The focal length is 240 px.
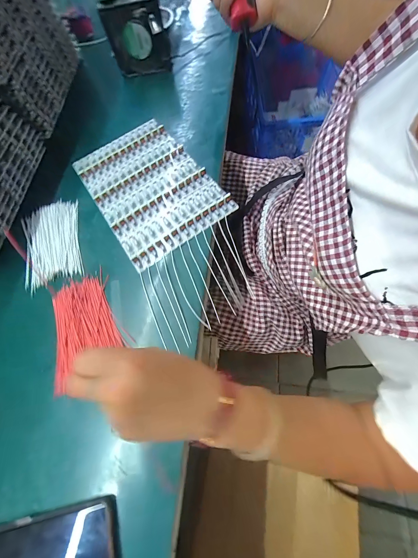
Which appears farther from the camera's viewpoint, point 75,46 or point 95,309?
point 75,46

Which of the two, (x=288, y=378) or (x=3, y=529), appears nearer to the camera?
(x=3, y=529)

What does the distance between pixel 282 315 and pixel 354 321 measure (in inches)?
7.25

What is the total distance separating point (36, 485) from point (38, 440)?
0.150 feet

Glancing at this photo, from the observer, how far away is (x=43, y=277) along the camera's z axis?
38.2cm

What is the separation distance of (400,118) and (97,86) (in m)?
0.707

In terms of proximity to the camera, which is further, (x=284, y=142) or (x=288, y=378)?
(x=284, y=142)

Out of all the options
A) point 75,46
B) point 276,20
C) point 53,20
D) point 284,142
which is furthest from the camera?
point 284,142

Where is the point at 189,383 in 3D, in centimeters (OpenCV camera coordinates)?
(-1.6, 8.5, 19.6)

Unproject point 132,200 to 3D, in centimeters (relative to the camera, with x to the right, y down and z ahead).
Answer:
(-13.5, -13.7, 42.2)

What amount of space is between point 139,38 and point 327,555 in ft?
3.377

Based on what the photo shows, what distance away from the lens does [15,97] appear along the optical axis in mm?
434

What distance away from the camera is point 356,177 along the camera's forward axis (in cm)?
21.2

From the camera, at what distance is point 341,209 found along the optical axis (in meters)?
0.222

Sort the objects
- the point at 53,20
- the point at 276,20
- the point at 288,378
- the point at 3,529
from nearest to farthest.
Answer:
the point at 3,529, the point at 276,20, the point at 53,20, the point at 288,378

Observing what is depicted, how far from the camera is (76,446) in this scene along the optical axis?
0.300m

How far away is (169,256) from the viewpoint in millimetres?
379

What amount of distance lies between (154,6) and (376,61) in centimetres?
56.4

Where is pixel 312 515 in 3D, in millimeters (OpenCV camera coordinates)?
(190, 436, 449)

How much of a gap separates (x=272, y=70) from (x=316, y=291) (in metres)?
1.363

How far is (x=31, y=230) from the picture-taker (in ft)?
1.367

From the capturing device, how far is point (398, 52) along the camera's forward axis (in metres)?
0.187

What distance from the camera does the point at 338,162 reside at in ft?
0.730
